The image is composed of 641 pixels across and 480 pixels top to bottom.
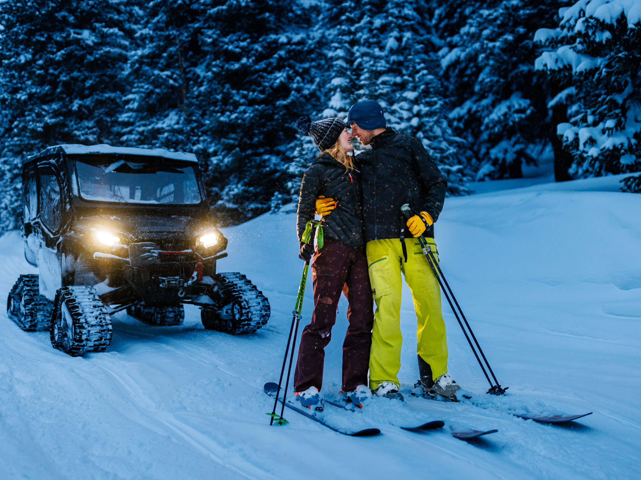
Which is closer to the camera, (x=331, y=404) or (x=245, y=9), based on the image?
(x=331, y=404)

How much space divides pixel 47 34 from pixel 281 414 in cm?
2004

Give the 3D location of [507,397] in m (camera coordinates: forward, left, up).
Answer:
(3.07, -1.23, -1.04)

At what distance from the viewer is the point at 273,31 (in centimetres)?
1608

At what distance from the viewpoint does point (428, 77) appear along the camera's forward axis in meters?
15.0

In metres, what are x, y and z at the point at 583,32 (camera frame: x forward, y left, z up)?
(9.16, -5.15, 4.08)

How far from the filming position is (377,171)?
331 centimetres

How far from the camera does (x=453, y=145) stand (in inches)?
680

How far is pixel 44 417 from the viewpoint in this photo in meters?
2.76

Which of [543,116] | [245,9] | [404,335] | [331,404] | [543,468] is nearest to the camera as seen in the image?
[543,468]

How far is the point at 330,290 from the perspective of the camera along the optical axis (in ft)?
10.4

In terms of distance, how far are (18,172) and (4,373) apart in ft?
64.0

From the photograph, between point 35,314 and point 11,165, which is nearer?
point 35,314

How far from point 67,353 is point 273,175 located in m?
11.4

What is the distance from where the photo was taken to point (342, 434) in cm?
258

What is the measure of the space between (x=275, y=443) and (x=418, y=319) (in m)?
1.40

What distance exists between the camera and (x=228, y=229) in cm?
1292

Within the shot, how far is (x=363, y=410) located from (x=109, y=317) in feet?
11.0

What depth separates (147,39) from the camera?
17.4 metres

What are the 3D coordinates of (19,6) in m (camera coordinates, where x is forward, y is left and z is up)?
(17.59, 11.65, 9.03)

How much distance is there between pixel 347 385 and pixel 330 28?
65.9 ft

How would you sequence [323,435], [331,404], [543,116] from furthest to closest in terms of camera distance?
[543,116] > [331,404] > [323,435]

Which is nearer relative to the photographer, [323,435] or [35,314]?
[323,435]
